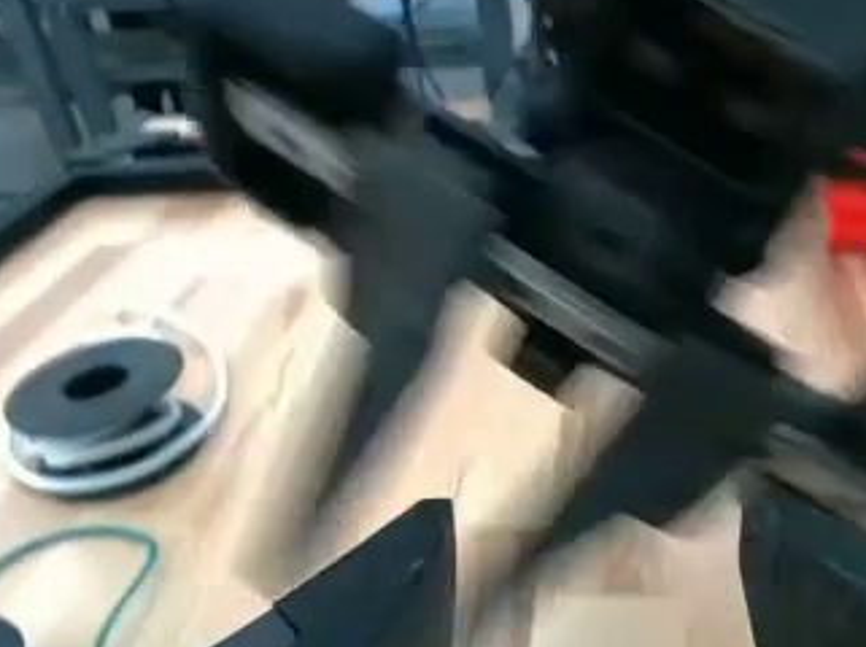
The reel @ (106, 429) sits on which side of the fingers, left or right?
The reel @ (106, 429)? left.
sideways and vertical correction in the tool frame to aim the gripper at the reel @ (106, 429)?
You'd move 16.1 centimeters left and 6.8 centimeters down.
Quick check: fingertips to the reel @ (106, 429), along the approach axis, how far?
19.8 centimeters more.
